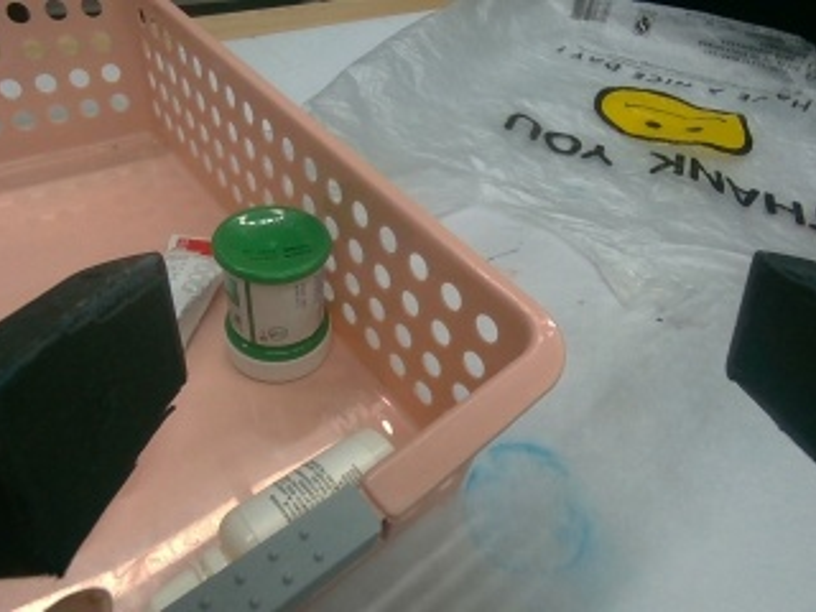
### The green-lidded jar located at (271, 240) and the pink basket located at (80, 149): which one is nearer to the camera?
the green-lidded jar

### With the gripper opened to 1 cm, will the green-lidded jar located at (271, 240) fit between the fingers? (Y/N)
N

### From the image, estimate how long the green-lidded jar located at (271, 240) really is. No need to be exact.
about 6 cm

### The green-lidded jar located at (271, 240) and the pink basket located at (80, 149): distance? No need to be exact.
about 18 cm

